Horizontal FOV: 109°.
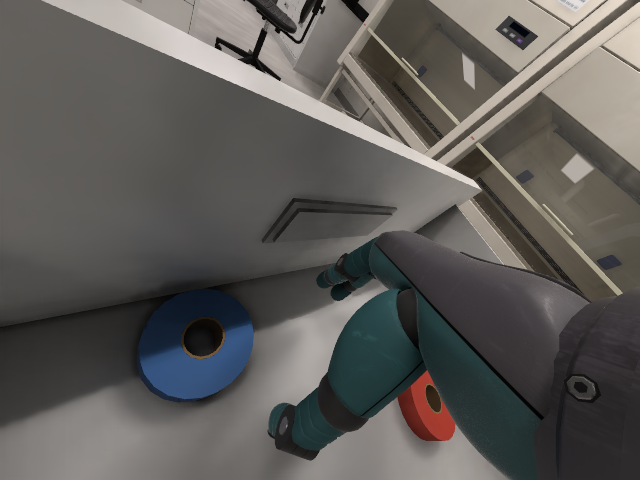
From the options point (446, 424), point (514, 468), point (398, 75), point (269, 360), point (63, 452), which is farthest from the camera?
point (398, 75)

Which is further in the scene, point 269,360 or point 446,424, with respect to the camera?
point 446,424

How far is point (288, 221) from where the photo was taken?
0.143 meters

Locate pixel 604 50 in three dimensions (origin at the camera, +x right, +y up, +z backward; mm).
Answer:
(1431, 953, -1157)

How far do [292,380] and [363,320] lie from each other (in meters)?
0.141

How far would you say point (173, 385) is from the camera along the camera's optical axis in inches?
5.12

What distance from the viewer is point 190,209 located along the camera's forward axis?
4.09 inches

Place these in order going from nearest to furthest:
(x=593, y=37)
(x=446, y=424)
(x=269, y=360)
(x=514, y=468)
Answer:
(x=514, y=468), (x=269, y=360), (x=446, y=424), (x=593, y=37)

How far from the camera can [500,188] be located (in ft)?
6.574

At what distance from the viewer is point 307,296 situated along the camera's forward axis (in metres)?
0.244

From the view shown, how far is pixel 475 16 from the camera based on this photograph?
1.510 metres

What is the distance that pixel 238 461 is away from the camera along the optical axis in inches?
5.61

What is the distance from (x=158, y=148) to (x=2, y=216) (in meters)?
0.052

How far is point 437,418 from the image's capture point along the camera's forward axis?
0.229 meters

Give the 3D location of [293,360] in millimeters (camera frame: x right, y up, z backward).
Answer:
(-23, -103, -197)

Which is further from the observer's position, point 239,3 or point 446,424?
point 239,3

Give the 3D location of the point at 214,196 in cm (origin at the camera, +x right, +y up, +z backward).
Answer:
(-4.7, 2.0, -10.3)

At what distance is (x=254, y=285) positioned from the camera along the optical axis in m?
0.215

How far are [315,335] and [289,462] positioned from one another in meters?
0.090

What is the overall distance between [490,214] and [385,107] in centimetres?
117.7

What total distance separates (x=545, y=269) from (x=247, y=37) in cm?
363.2

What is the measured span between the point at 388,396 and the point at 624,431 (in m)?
0.059

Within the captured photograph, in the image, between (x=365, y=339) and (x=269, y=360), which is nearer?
(x=365, y=339)
